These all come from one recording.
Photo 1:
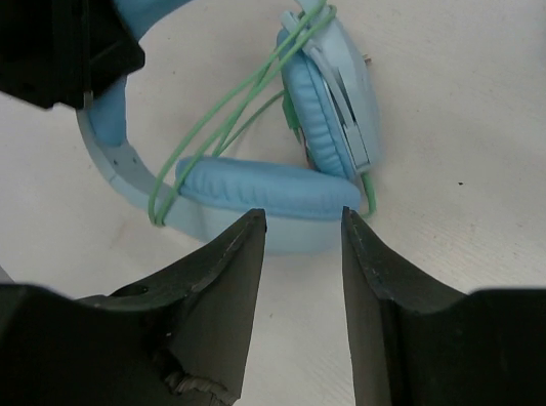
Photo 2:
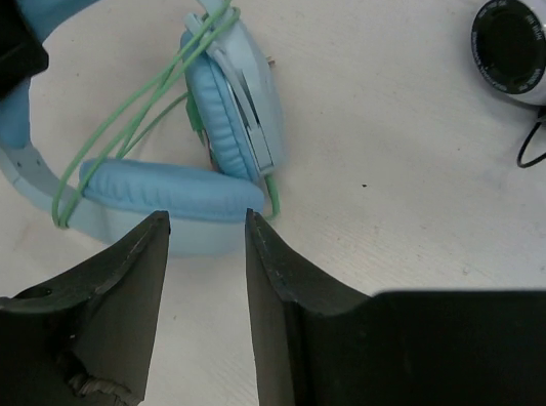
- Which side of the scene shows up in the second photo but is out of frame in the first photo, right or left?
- right
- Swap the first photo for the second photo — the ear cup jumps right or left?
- left
